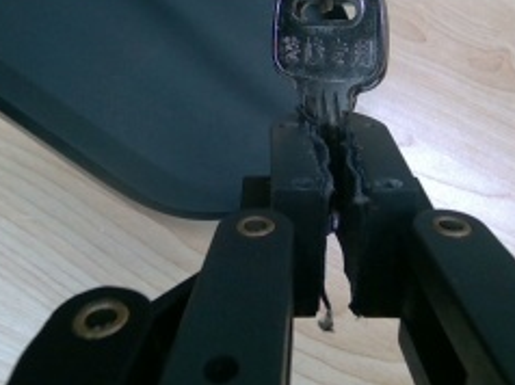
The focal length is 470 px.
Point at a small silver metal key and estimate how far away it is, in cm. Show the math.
Position in the image: (329, 50)
Edges: (273, 52), (388, 52)
Apparent size = 388 - 273 = 115 px
True size: about 2.5 cm
Distance = focal length * true size / apparent size = 470 * 2.5 / 115 = 10.2 cm
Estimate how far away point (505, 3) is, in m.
0.28
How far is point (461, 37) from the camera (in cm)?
27.9
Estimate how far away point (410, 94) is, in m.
0.27
